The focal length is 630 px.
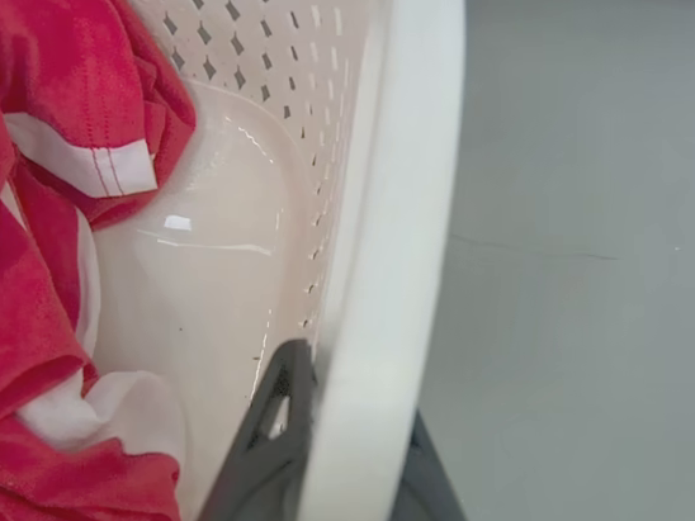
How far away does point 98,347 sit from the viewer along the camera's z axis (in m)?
0.19

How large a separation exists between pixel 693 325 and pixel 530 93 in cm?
9.9

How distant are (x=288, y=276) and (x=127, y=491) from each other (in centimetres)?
7.9

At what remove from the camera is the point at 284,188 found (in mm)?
206

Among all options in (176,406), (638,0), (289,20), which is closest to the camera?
(289,20)

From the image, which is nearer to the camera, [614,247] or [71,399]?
[71,399]

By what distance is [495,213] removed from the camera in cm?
22.8

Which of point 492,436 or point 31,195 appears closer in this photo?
point 31,195

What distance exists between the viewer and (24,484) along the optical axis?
153 mm

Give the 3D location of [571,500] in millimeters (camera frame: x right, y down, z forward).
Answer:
(74, 80, 213)

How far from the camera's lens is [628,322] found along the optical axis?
22.2 centimetres

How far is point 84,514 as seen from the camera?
6.35 inches

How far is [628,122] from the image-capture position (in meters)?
0.23

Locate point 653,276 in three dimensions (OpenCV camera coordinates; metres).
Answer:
(0.107, 0.006, 0.223)

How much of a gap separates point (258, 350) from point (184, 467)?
0.04m

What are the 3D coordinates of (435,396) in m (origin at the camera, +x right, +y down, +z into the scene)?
(0.030, 0.047, 0.219)

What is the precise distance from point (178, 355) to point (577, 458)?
13.7 centimetres

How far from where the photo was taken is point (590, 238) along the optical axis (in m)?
0.23

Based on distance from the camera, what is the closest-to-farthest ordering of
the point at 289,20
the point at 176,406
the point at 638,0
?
1. the point at 289,20
2. the point at 176,406
3. the point at 638,0

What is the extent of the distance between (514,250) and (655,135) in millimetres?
67

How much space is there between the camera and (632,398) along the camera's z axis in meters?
0.22

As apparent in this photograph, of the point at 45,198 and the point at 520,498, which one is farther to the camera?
the point at 520,498

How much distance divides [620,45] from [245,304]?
6.62 inches
